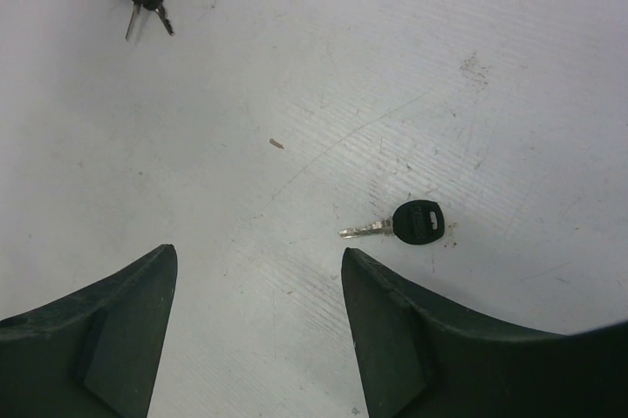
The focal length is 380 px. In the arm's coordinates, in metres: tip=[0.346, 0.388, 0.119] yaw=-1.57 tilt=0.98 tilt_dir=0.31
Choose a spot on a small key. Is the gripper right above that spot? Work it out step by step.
Small key: pixel (416, 224)
Spot straight below the gripper: (329, 241)
Offset right in the picture ~ 0.054 m
Offset up in the picture ~ 0.012 m
Picture right, in the arm's axes = (cos(yaw), sin(yaw)) = (cos(-1.57), sin(-1.57)) = (0.001, -1.000)
Picture up, in the arm's axes = (-sin(yaw), cos(yaw)) = (1.000, 0.001)
Move = offset right * picture right + offset up * picture up = 0.054 * (0.001, -1.000) + 0.012 * (1.000, 0.001) = (0.012, -0.054) m
Target = tip + move = (0.346, 0.388) + (0.012, -0.054) = (0.358, 0.334) m
Distance to move = sqrt(0.012**2 + (-0.054)**2) = 0.055 m
Lined up (within 0.02 m)? 0.055 >= 0.02, so no
